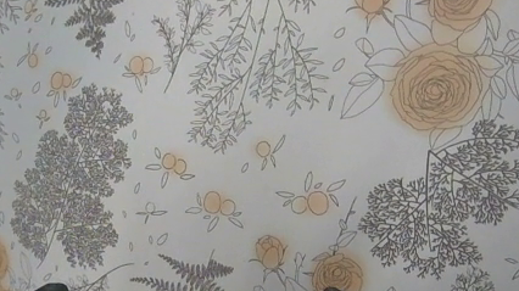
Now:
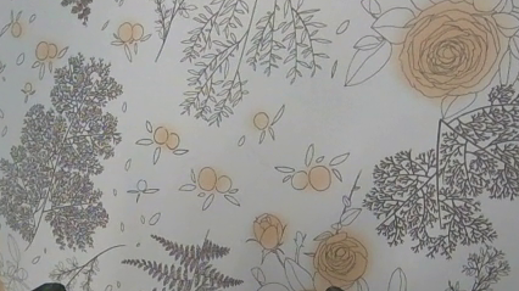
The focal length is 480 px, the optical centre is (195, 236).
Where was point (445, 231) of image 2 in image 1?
[434, 254]
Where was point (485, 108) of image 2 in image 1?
[469, 141]
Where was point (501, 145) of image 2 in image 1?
[484, 174]
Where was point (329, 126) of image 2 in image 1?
[326, 154]
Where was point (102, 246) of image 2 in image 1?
[112, 264]
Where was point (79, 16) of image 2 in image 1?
[93, 49]
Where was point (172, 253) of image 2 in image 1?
[178, 272]
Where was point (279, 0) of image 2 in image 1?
[280, 39]
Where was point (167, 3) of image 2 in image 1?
[176, 39]
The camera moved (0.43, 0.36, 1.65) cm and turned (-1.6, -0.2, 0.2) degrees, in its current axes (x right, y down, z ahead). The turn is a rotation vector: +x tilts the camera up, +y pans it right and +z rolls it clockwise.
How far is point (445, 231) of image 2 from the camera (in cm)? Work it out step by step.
In image 1: (434, 254)
Lens distortion: small
With the camera's turn undone = (434, 254) rotated by (1.6, 0.2, -0.2) degrees = (436, 240)
Disparity in x = 436 - 445 = -9 px, too small to triangulate
Depth by eye ≈ 22.1 cm
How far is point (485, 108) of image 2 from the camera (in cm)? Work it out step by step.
In image 1: (469, 141)
Lens distortion: small
With the camera's turn undone = (469, 141) rotated by (1.6, 0.2, -0.2) degrees = (473, 126)
Disparity in y = 126 - 108 = 18 px
Pixels from centre = 126 - 236 = -110 px
Depth = (focal length × move down - pixels from centre × move ahead) / disparity = (480 × 0.36 - (-110) × 1.65) / 18 = (172.8 - (-181.5)) / 18 = 354.3 / 18 = 19.7 cm
